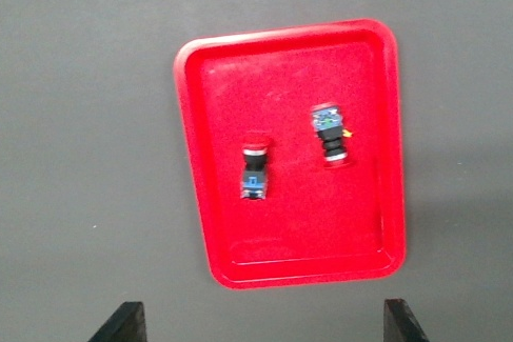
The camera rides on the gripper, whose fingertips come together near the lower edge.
Operator: Question for the scene: gripper goes 80 cm ahead in its facing direction — is the red tray @ (374, 216) still beyond it?
Robot: No.
Operator: Check: the red tray @ (374, 216) lies to the left of the end effector?
Robot: No.
